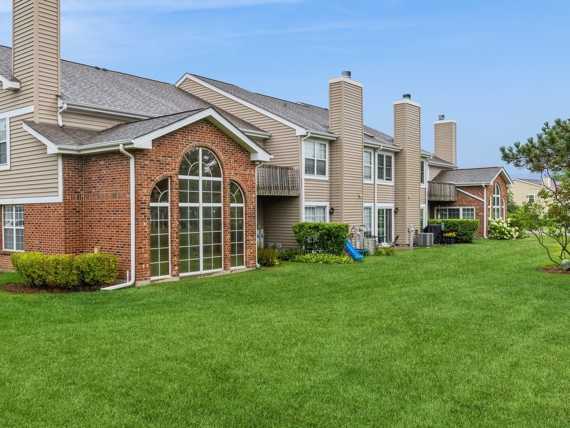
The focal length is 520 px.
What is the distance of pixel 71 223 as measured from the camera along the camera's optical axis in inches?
532

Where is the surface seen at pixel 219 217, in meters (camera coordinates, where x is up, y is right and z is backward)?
(-0.10, -1.95, -15.07)

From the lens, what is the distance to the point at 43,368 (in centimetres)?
614

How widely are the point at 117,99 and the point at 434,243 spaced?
1842 cm

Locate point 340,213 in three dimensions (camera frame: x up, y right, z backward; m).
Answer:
(0.03, 2.36, -22.48)

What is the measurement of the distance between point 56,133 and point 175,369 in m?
9.85

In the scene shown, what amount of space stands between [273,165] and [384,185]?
787 centimetres

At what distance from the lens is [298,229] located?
66.1 feet

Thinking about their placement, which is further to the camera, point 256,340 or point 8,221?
point 8,221

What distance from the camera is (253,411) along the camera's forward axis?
502 cm

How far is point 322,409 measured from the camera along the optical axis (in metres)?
5.12

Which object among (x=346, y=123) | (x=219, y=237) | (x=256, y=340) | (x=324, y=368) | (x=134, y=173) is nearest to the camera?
(x=324, y=368)

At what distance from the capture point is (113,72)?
67.9ft

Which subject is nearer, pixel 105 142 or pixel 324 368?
pixel 324 368

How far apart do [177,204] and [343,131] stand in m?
10.8

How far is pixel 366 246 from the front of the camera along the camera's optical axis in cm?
2294

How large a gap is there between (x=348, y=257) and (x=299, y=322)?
10731mm

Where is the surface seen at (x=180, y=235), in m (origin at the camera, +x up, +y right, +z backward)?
(-0.59, -2.85, -13.87)

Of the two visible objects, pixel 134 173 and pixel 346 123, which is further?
pixel 346 123

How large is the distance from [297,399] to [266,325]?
331cm

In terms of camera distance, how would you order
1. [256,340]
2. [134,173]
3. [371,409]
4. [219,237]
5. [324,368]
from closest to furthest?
[371,409] < [324,368] < [256,340] < [134,173] < [219,237]

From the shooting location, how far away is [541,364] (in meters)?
6.72

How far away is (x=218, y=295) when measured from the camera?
38.1 feet
